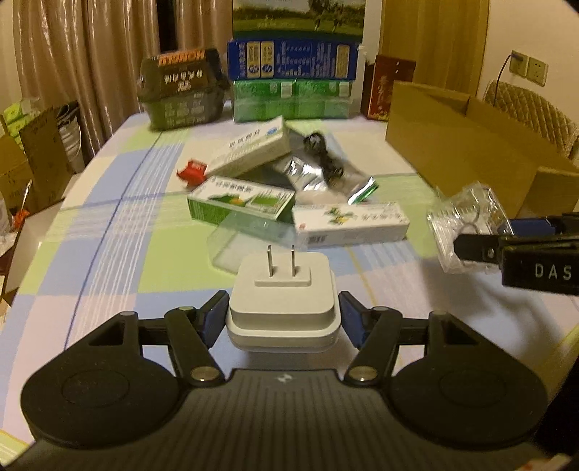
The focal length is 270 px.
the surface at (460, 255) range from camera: 15.9 cm
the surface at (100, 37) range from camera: 92.8 cm
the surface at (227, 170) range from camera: 35.2 cm
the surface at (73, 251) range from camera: 26.7 cm
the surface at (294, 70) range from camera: 50.0 cm
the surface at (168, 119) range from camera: 51.9 cm
